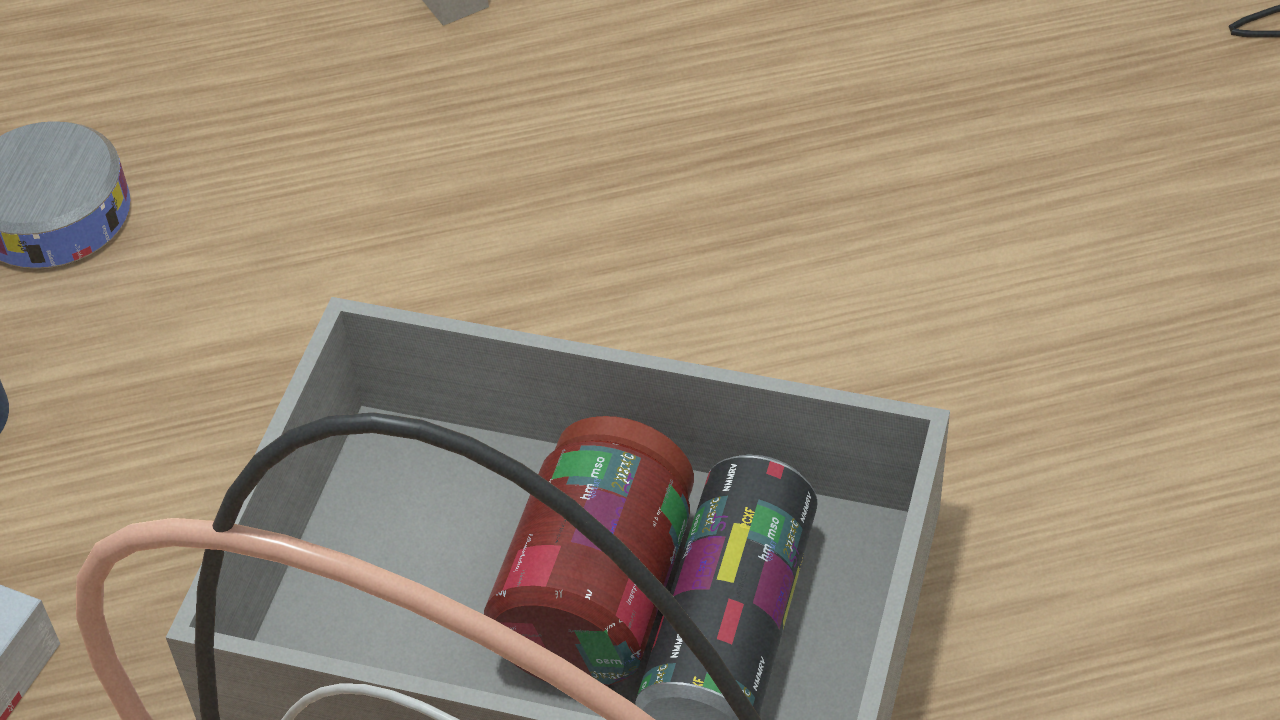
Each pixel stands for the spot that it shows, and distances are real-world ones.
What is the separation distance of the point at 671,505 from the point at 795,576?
0.065m

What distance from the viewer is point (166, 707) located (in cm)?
100.5

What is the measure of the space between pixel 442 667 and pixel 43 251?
1.119ft

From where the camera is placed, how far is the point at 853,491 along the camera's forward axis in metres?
1.055

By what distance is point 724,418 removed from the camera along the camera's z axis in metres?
1.039

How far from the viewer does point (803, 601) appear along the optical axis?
1.025m

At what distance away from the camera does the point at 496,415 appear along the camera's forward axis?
1.087 metres

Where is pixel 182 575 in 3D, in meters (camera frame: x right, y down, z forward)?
(-0.218, 0.103, 1.053)

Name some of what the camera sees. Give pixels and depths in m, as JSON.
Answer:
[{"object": "jar", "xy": [571, 572], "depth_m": 0.950}]

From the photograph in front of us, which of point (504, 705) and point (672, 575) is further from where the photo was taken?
point (672, 575)

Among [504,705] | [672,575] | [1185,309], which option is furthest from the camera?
[1185,309]

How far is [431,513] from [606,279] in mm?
173

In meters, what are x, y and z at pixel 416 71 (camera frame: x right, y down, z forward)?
(-0.129, -0.166, 1.276)

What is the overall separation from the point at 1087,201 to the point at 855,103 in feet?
0.474

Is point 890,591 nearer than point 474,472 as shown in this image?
Yes

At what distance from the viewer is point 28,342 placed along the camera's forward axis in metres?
1.153

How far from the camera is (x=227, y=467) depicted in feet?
3.588

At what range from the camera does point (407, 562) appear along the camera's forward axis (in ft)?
3.439
